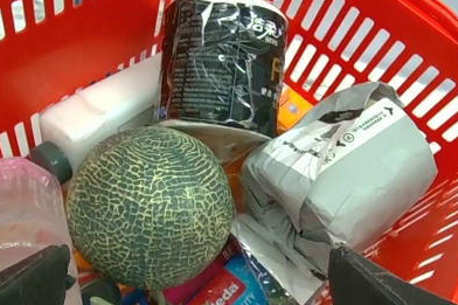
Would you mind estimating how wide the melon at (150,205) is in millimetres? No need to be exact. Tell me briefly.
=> Around 112 mm across.
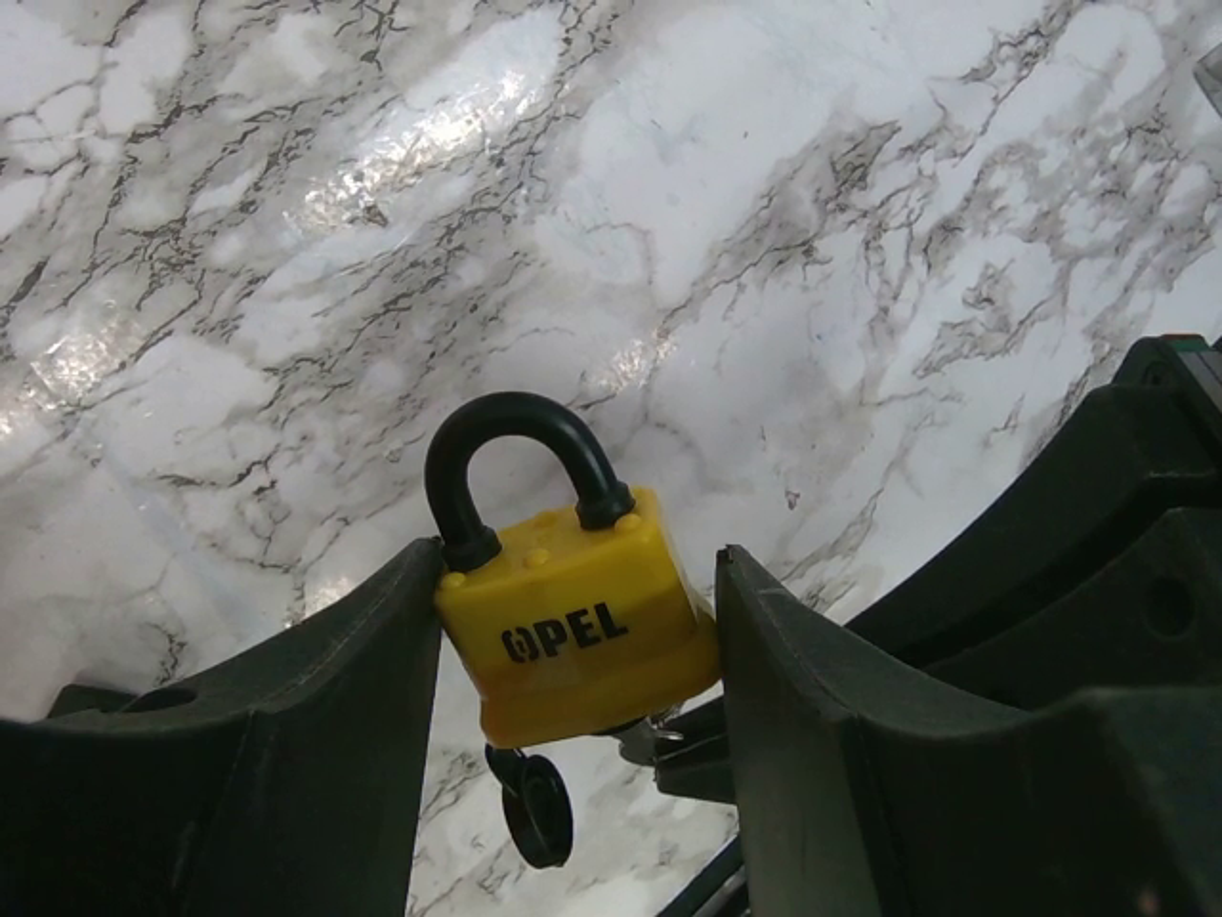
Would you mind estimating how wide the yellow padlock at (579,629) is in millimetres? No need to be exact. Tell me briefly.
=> Around 42 mm across.
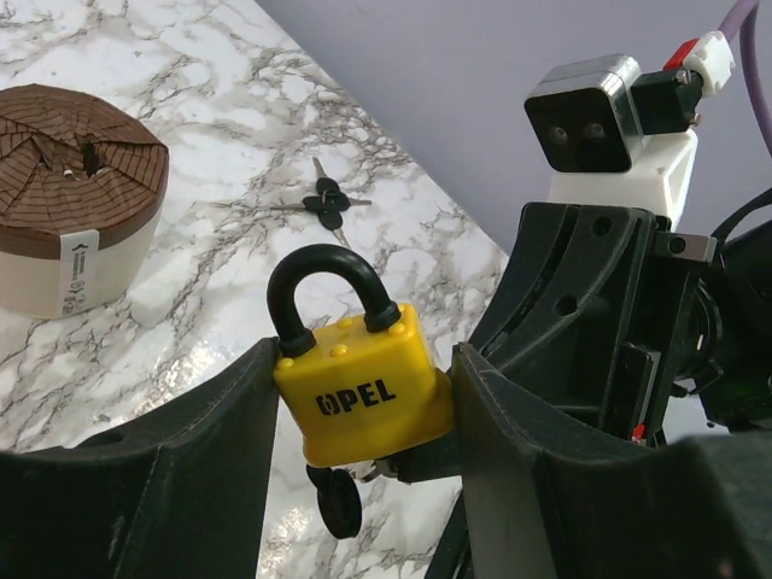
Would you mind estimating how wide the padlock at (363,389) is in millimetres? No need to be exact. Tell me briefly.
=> Around 43 mm across.
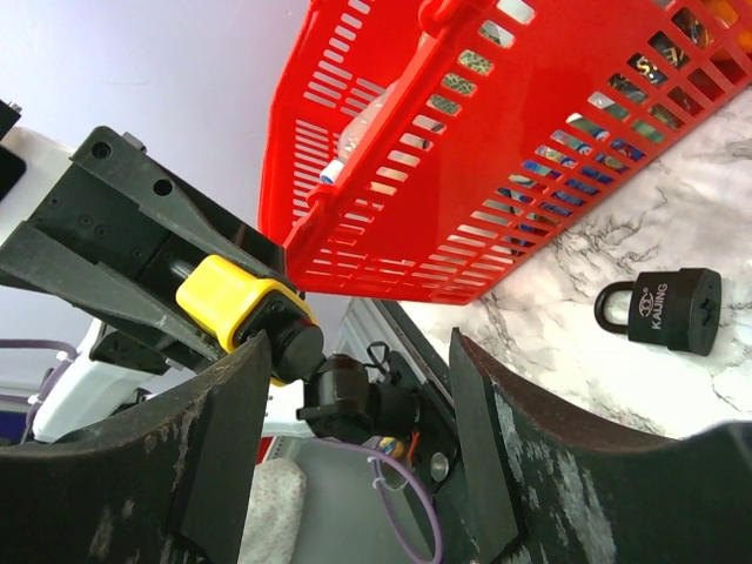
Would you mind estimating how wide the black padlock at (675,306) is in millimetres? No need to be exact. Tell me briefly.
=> Around 50 mm across.
